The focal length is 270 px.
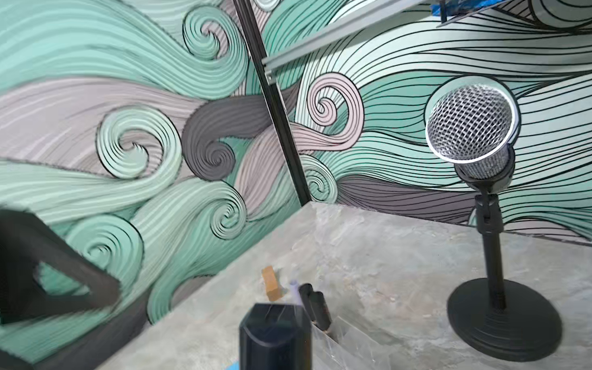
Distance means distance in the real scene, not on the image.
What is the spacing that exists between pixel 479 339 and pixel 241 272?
39.8 cm

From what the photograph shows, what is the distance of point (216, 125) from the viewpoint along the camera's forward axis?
680 mm

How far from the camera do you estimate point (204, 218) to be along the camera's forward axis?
2.177ft

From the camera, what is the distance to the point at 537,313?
0.324 metres

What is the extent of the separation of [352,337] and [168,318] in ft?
1.203

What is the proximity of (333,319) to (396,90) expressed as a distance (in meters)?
0.410

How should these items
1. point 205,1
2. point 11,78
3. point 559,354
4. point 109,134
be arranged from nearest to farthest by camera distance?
point 559,354, point 11,78, point 109,134, point 205,1

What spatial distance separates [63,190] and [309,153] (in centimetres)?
57.3

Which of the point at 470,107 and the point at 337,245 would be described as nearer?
the point at 470,107

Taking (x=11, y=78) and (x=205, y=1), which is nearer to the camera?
(x=11, y=78)

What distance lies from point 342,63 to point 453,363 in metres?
0.526

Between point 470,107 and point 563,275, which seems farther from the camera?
point 563,275

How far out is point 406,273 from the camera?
0.423m

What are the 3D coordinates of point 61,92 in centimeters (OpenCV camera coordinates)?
(-41.1, -14.9, 44.8)

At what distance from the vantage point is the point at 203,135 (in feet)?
2.151

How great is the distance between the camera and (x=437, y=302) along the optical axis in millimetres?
370

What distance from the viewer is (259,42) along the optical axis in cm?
73.2

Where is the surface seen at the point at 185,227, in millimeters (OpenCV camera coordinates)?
(-267, 96, 628)

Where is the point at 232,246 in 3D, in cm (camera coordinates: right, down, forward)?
(-16.9, 15.5, 70.3)

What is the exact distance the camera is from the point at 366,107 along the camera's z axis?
2.018ft

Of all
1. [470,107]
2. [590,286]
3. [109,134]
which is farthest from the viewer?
[109,134]

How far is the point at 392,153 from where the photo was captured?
0.614 m

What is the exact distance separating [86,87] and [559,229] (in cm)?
78.3
